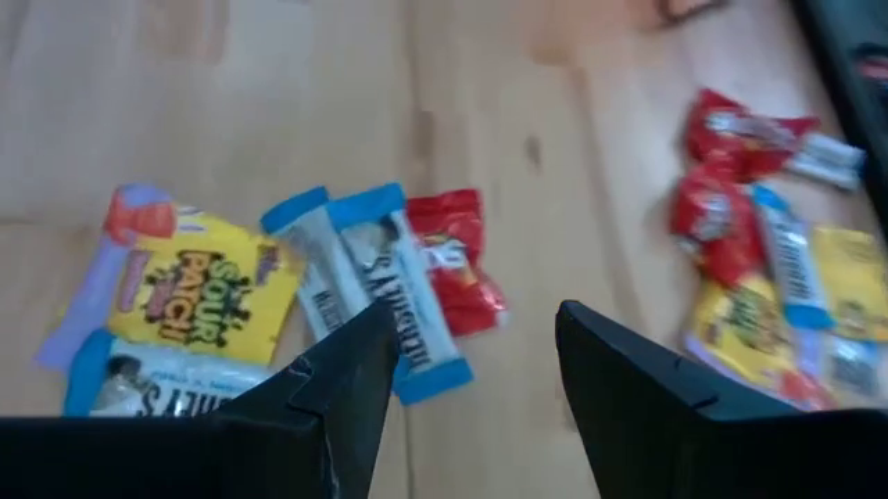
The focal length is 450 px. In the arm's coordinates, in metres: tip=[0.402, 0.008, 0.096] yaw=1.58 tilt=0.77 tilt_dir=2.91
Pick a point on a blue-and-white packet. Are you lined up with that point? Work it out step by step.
Blue-and-white packet: pixel (373, 283)
Going straight down, the gripper lands at: (415, 369)
Offset right in the image: about -0.021 m
Offset up in the image: about 0.035 m
Image right, in the arm's axes = (cos(yaw), sin(yaw)) = (cos(1.58), sin(1.58)) = (-0.009, 1.000)
Image up, in the arm's axes = (-sin(yaw), cos(yaw)) = (-1.000, -0.009)
Move = offset right * image right + offset up * image up = -0.021 * (-0.009, 1.000) + 0.035 * (-1.000, -0.009) = (-0.035, -0.021) m
New position = tip + move = (0.402, 0.008) + (-0.035, -0.021) = (0.367, -0.013) m
Distance to move = sqrt((-0.035)^2 + (-0.021)^2) = 0.041 m
Lined up (within 0.02 m)? 0.041 >= 0.02, so no
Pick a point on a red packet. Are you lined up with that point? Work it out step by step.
Red packet: pixel (454, 264)
Going straight down, the gripper lands at: (415, 369)
Offset right in the image: about 0.017 m
Offset up in the image: about 0.050 m
Image right, in the arm's axes = (cos(yaw), sin(yaw)) = (cos(1.58), sin(1.58)) = (-0.009, 1.000)
Image up, in the arm's axes = (-sin(yaw), cos(yaw)) = (-1.000, -0.009)
Move = offset right * image right + offset up * image up = 0.017 * (-0.009, 1.000) + 0.050 * (-1.000, -0.009) = (-0.050, 0.017) m
New position = tip + move = (0.402, 0.008) + (-0.050, 0.017) = (0.352, 0.025) m
Distance to move = sqrt((-0.050)^2 + 0.017^2) = 0.053 m
Lined up (within 0.02 m)? 0.053 >= 0.02, so no
